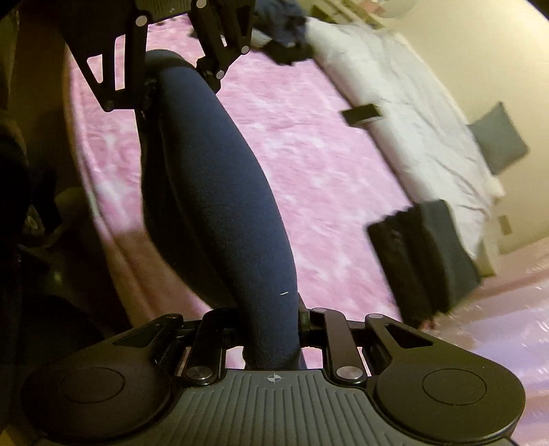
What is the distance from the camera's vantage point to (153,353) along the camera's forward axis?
6.1 centimetres

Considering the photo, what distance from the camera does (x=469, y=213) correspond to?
3.111 feet

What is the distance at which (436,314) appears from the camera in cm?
55.3

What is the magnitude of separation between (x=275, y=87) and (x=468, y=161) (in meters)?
1.20

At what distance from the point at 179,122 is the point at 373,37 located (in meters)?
1.75

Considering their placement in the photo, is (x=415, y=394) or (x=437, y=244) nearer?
(x=415, y=394)

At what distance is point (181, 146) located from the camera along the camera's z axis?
97 mm

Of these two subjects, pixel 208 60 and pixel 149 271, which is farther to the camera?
pixel 149 271

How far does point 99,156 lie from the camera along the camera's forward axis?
365 mm

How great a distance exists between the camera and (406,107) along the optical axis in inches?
40.84

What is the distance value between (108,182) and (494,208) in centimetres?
220.8

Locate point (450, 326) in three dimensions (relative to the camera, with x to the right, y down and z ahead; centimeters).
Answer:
(111.4, 57.9, 129.4)

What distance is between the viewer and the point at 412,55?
1232mm

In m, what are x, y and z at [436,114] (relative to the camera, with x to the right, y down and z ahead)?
(0.929, -0.711, 1.148)

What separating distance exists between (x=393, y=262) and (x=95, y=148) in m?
0.74

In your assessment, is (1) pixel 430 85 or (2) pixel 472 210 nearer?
(2) pixel 472 210

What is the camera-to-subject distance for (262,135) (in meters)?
0.61

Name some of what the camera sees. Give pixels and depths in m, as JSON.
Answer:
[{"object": "white duvet", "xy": [411, 113], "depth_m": 1.057}, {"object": "garment", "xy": [219, 191], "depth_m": 0.093}]
